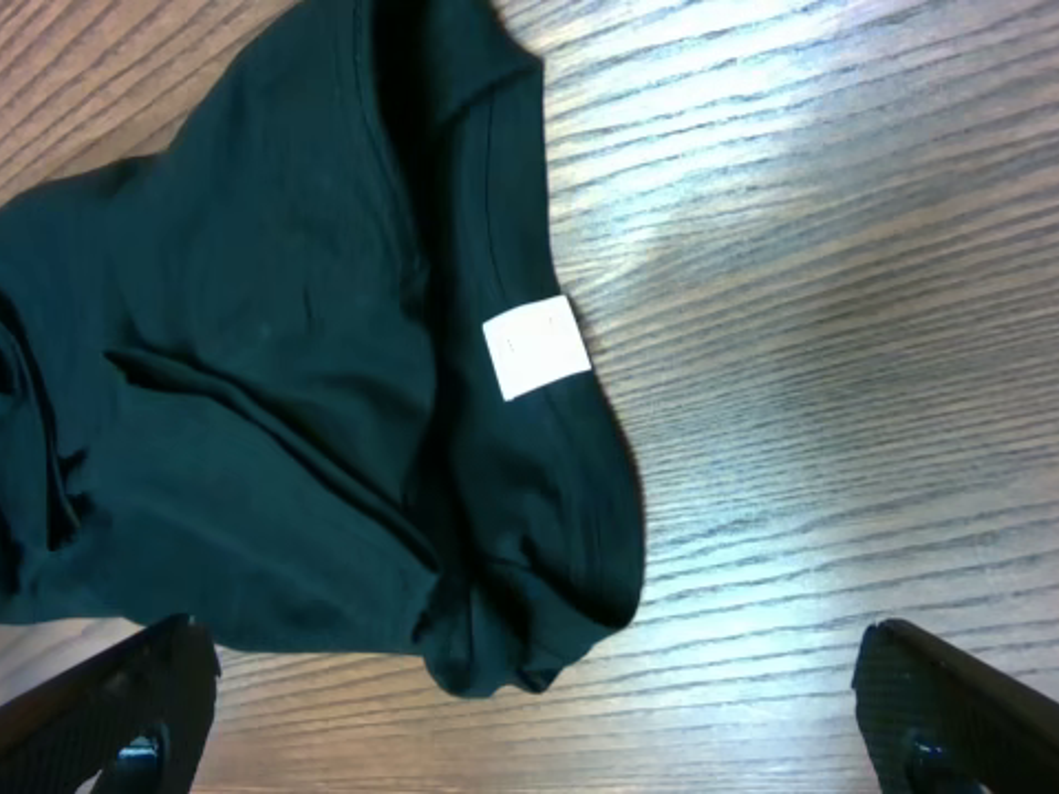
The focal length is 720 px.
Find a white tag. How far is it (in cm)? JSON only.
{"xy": [532, 331], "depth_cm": 23.0}
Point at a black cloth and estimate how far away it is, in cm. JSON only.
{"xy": [175, 420], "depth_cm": 25.4}
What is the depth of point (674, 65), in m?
0.198
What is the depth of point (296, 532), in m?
0.250
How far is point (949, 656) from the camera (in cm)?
7.7
